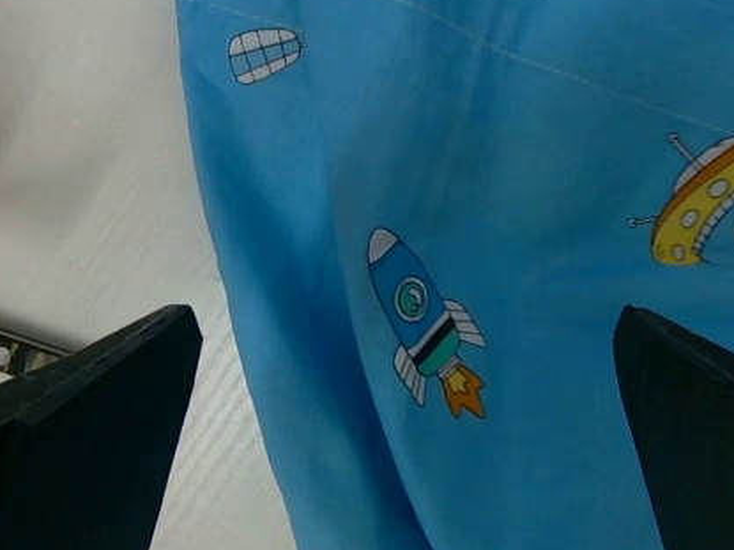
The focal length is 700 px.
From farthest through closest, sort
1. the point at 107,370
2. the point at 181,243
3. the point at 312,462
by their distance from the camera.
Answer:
the point at 181,243 > the point at 312,462 > the point at 107,370

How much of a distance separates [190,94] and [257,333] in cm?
7.6

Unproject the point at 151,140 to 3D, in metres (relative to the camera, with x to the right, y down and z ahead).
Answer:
(-0.069, -0.043, 0.223)

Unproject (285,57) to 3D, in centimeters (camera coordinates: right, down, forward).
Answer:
(-2.5, -6.6, 21.0)

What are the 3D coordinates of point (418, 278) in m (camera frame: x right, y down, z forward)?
(0.015, 0.001, 0.201)

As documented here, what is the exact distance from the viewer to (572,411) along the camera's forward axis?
0.668 feet

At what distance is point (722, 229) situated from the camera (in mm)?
202

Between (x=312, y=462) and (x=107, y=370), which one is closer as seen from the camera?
(x=107, y=370)

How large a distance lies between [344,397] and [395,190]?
2.38 inches

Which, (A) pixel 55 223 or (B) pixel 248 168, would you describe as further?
(A) pixel 55 223

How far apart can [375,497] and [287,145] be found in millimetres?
104

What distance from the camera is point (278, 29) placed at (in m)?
0.210

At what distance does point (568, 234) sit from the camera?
206 mm

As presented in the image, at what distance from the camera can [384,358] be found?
0.643 ft

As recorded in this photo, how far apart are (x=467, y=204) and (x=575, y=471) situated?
3.28 inches

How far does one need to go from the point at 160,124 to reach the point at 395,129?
77 mm

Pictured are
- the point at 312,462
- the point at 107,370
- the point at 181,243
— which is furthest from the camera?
the point at 181,243

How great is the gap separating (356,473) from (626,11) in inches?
6.08

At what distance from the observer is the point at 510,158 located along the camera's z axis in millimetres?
205

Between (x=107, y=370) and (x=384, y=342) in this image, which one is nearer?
(x=107, y=370)

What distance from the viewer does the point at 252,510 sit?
23.2 cm

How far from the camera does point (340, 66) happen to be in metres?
0.202

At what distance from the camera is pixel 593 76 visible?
0.201 metres
